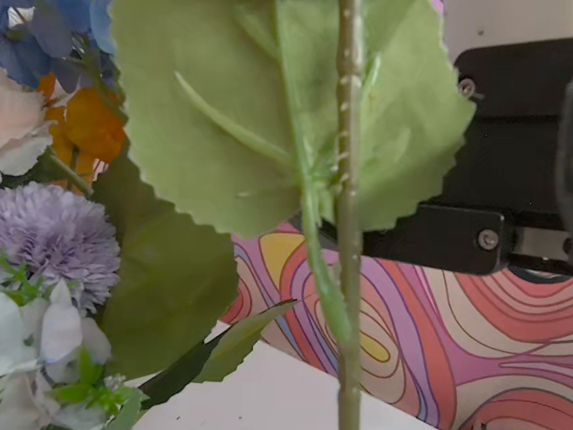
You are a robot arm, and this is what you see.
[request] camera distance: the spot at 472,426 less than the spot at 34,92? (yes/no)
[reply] no
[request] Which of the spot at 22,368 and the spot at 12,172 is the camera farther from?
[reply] the spot at 12,172
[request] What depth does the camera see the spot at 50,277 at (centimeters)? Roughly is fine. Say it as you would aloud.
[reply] nineteen centimetres
